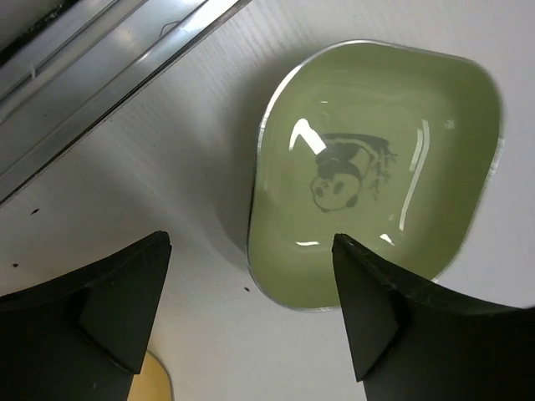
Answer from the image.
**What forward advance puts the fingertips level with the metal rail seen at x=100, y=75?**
66 millimetres

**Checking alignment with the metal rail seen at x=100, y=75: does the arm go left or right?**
left

